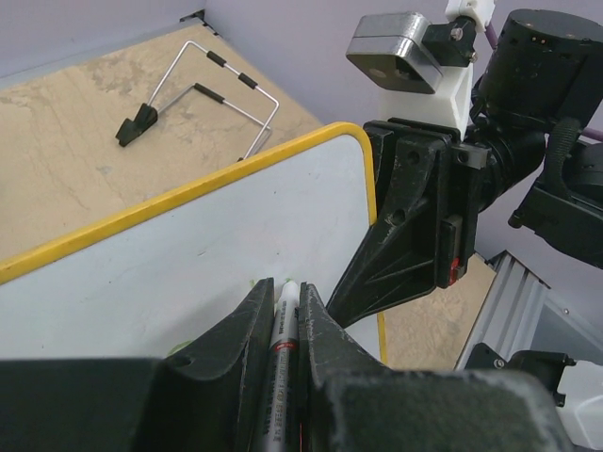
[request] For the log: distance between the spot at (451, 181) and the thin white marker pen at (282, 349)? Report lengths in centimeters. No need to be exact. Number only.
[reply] 15
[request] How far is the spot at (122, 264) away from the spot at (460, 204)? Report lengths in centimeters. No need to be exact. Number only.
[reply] 18
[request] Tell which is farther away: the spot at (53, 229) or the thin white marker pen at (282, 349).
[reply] spot at (53, 229)
